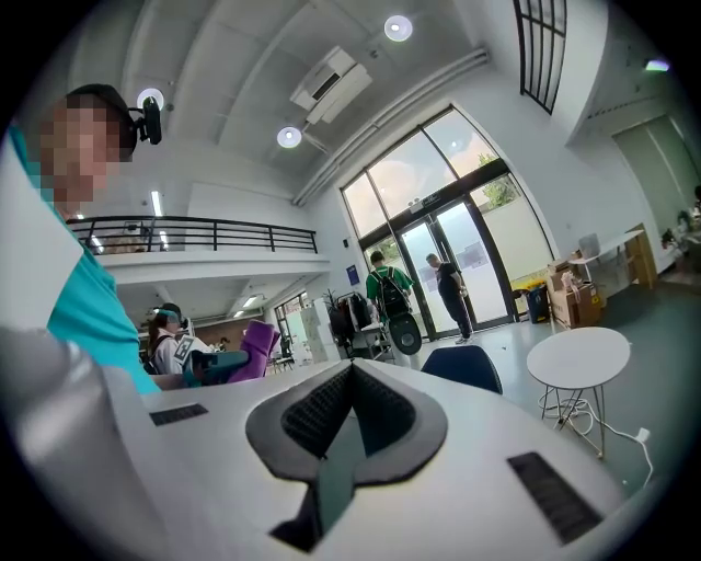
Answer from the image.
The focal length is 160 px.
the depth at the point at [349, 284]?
3.82 meters
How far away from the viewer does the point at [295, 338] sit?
5.42 meters
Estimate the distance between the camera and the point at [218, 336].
4.78 meters
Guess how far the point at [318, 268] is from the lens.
3.97 meters
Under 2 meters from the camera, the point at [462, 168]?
no
